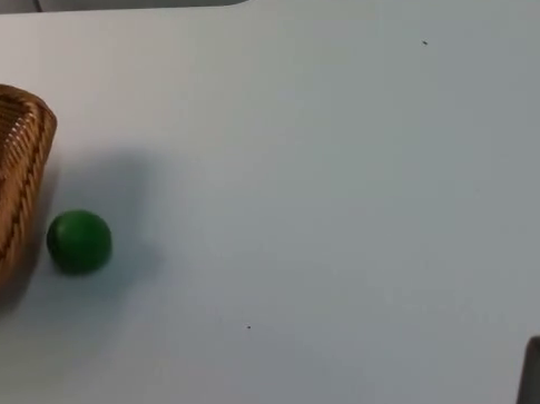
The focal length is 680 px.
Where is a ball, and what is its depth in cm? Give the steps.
Location: (78, 242)
Edges: (79, 209), (79, 275)
Size in the image = 275 - 209 = 66 px
Real size ≈ 4.8 cm
Depth = focal length * real size / size in the image = 680 * 4.8 / 66 = 49.5 cm
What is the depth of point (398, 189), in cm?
54.6
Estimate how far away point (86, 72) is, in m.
0.672
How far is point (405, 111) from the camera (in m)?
0.616
